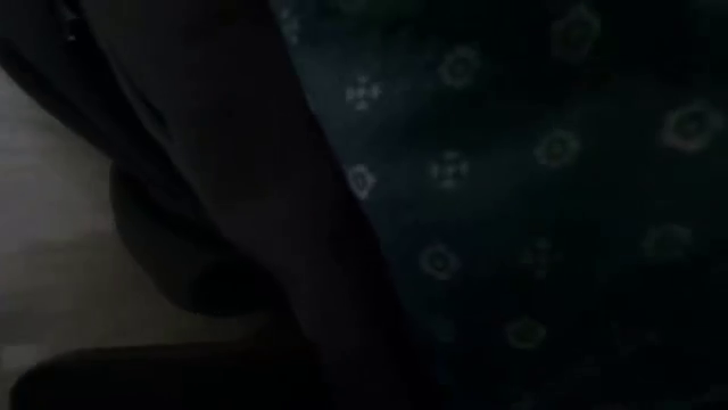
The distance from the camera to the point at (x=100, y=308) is 0.09 m.
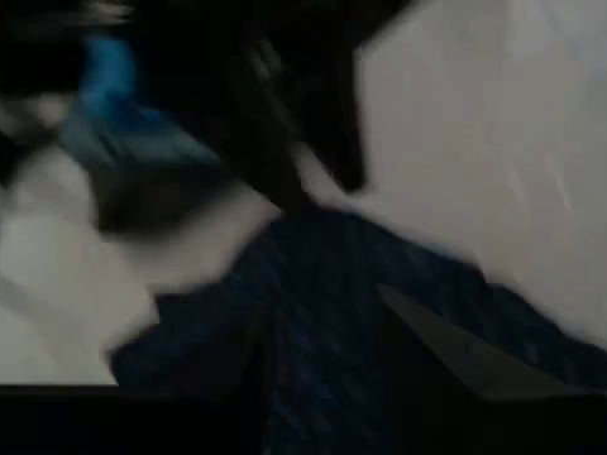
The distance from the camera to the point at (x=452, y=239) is 0.27 m.
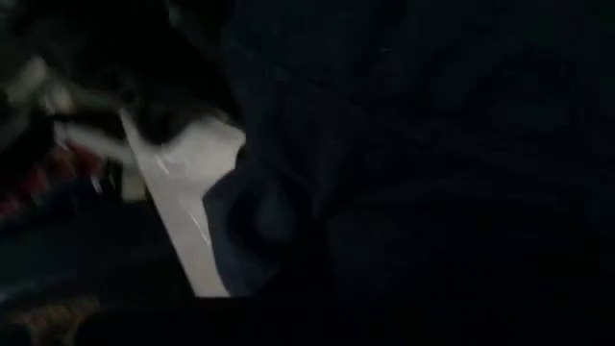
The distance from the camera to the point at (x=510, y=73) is 0.10 m.
